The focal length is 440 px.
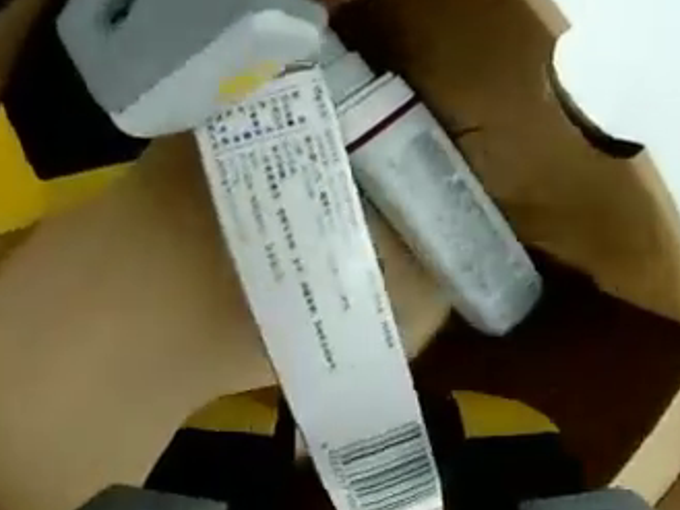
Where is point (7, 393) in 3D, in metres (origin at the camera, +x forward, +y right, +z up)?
(0.133, -0.134, -0.062)

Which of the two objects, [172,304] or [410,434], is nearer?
[410,434]

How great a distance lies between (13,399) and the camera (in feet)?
0.440

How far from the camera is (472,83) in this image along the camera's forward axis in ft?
0.312

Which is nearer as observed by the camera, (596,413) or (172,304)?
(596,413)

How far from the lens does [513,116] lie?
0.093m

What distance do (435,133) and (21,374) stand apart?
17.5 cm

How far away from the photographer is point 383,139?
4.67 inches

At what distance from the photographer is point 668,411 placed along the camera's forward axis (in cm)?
8.4

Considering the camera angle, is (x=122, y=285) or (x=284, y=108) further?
(x=122, y=285)

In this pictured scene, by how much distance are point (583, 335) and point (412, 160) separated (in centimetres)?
7.6

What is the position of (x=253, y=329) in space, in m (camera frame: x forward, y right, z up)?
(0.148, -0.030, -0.026)

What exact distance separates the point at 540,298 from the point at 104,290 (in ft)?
0.488

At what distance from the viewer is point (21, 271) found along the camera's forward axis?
127 millimetres

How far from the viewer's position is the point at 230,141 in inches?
3.15

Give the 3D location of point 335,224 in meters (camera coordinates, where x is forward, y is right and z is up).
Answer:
(0.086, -0.001, 0.006)

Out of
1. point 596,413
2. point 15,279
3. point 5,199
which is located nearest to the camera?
point 5,199

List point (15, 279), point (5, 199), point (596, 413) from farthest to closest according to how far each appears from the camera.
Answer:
point (15, 279), point (596, 413), point (5, 199)

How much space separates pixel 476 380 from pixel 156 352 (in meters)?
0.111

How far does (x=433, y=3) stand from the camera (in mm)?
83

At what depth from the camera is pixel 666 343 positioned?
0.307ft

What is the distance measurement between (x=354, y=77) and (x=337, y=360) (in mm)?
78

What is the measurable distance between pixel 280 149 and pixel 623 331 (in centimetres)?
10.7
